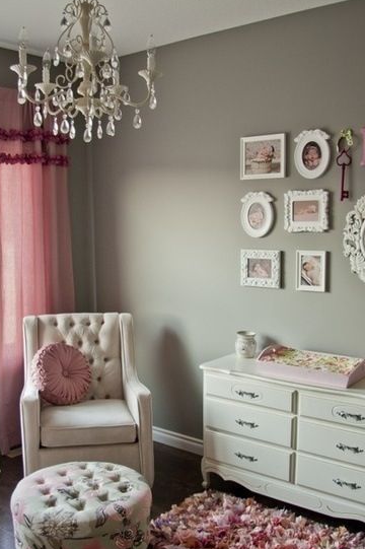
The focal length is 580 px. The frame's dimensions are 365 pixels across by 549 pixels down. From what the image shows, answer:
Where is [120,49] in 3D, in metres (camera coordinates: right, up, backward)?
(-0.43, 1.53, -4.03)

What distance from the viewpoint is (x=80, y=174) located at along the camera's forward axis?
444 centimetres

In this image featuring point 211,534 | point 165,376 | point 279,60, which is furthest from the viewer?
point 165,376

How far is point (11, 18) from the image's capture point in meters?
3.35

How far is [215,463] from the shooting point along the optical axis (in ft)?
10.9

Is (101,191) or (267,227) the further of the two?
(101,191)

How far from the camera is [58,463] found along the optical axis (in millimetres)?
3116

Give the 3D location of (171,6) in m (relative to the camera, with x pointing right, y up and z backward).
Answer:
(-0.06, 1.44, -3.18)

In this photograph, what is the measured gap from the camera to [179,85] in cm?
386

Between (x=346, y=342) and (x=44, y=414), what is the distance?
1748mm

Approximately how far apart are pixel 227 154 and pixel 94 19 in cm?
169

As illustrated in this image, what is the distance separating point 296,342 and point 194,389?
0.85 meters

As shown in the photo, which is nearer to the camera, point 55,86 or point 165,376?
point 55,86

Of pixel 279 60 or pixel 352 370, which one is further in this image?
pixel 279 60

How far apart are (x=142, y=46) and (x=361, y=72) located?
1543mm

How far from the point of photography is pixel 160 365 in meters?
4.12

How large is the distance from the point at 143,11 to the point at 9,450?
9.40 feet

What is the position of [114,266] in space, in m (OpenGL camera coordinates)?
(-0.51, 0.06, -4.37)

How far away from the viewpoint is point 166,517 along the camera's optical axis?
9.75 feet

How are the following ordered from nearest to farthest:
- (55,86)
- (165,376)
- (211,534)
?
(55,86)
(211,534)
(165,376)

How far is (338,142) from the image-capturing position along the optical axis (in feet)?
10.5

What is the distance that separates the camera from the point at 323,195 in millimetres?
3255

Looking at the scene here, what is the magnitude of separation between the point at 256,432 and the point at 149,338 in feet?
4.17
